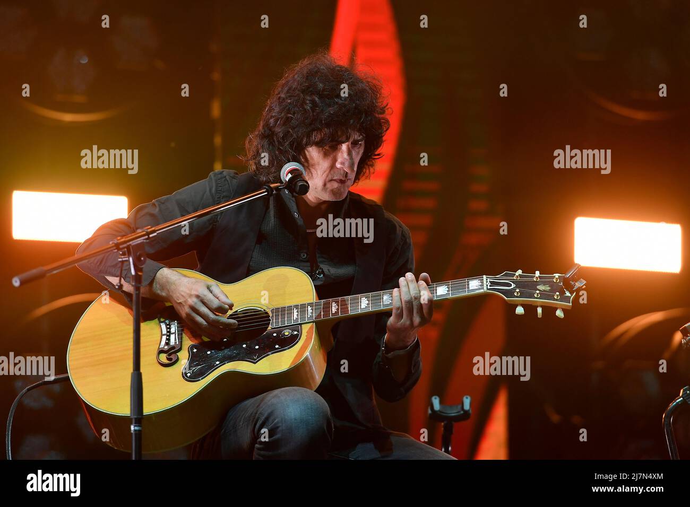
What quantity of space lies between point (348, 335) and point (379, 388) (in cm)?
26

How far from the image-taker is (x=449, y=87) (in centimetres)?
797

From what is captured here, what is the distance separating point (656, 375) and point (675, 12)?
2.10 metres

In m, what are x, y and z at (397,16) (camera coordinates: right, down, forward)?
(0.29, -1.34, 7.94)

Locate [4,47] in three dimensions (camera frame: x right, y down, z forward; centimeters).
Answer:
(-173, -105, 716)

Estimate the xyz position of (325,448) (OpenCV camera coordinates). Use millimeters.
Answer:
(-67, 681, 4910)

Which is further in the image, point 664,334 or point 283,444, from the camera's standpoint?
point 664,334

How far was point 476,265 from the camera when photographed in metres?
8.02

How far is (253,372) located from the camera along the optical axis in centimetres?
514

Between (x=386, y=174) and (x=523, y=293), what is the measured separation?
2802 mm

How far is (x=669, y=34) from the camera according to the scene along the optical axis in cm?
815

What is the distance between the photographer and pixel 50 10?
7273 mm

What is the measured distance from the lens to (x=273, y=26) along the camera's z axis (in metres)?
7.73

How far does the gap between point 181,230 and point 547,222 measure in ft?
9.05

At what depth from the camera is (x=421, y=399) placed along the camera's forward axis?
7.91m

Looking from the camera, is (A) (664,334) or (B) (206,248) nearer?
(B) (206,248)

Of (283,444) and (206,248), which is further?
(206,248)

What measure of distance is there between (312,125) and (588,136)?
2319 millimetres

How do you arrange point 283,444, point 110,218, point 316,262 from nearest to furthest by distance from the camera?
1. point 283,444
2. point 316,262
3. point 110,218

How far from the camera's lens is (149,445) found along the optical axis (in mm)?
5281

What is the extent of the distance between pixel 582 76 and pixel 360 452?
135 inches

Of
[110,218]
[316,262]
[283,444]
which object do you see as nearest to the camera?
[283,444]

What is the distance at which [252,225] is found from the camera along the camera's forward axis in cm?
603
